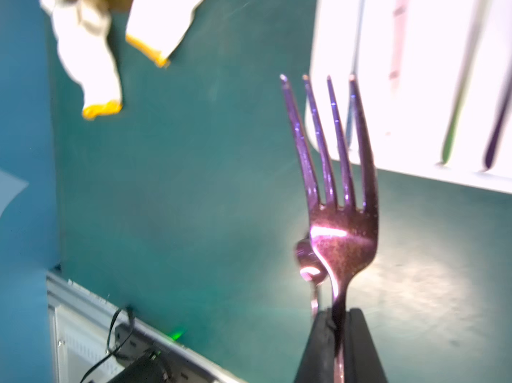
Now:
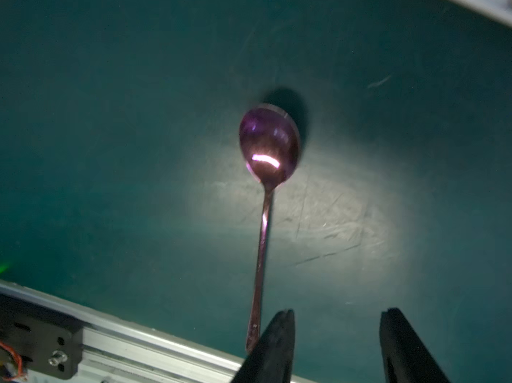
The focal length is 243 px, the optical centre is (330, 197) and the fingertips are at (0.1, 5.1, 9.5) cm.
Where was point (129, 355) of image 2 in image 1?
out of view
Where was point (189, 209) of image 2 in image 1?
[273, 298]
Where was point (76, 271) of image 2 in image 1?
[212, 338]
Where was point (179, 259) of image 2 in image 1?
[266, 332]
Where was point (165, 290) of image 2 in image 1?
[259, 355]
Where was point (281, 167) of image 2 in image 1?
[320, 273]
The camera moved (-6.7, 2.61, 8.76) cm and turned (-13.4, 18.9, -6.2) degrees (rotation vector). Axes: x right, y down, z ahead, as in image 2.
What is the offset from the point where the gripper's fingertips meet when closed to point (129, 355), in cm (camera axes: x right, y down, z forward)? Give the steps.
Match in image 1: out of view, so can't triangulate
Depth by eye ≈ 23.2 cm
Right of the camera ≈ -19.2 cm
Down from the camera ≈ 14.2 cm
Offset = (right, down, depth) - fingertips = (-19.2, 14.2, 23.2) - (0.1, 5.1, 9.5) = (-19.3, 9.1, 13.7) cm
Between the fingers? no
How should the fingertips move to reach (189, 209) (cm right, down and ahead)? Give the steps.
Match in image 1: (273, 298)
Lens distortion: small, but non-square pixels can throw off triangulation
Depth by eye ≈ 18.3 cm
Right of the camera = (x - centre x) · depth / focal length = (189 - 330) · 18.3 / 243 = -10.6 cm
Down from the camera = (y - centre y) · depth / focal length = (209 - 197) · 18.3 / 243 = 0.9 cm
Offset = (right, down, depth) - fingertips = (-10.6, 0.9, 18.3) - (0.1, 5.1, 9.5) = (-10.7, -4.2, 8.8) cm
Between the fingers? no
